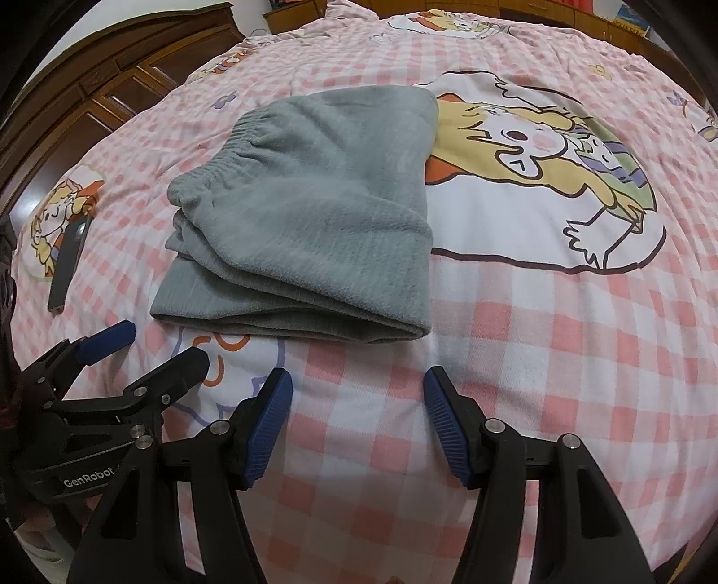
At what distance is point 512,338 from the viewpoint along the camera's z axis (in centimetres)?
10.2

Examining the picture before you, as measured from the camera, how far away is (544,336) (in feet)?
0.32

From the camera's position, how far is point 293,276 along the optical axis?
0.10m

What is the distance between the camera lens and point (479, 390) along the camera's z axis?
9.9cm

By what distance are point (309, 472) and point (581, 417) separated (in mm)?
119

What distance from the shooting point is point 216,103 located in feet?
1.06

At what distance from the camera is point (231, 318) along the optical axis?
123mm

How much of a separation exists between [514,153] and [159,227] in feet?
0.99

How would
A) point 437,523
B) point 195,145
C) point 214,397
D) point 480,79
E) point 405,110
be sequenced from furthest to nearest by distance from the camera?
point 195,145 → point 480,79 → point 405,110 → point 214,397 → point 437,523

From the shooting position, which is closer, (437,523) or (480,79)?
(437,523)

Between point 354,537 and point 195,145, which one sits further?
point 195,145

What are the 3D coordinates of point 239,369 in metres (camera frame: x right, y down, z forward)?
(-0.057, 0.032, 0.120)

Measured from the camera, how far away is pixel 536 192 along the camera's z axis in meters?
0.13

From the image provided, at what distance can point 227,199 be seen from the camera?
0.413ft

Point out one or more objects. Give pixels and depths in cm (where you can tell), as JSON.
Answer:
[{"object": "grey fleece pants", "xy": [314, 216], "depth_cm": 11.1}, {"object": "dark phone", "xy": [67, 265]}]

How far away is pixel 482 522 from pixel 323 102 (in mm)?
231

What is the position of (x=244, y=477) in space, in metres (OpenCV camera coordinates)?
(-0.032, 0.048, 0.060)
